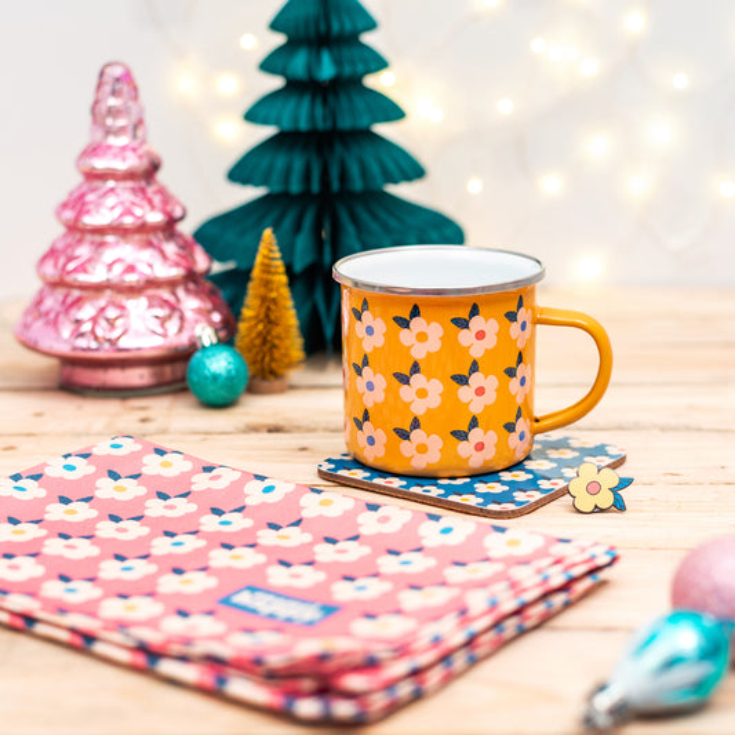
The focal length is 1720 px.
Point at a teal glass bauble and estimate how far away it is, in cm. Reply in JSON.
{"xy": [217, 375], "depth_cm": 83.1}
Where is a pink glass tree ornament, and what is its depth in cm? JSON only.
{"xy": [120, 264], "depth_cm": 85.3}
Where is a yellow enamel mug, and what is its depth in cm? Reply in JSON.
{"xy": [448, 359], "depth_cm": 69.9}
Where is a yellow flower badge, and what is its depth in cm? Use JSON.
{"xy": [597, 488], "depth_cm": 68.8}
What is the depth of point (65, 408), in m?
0.845
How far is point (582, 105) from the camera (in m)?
1.128
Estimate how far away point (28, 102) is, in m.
1.128
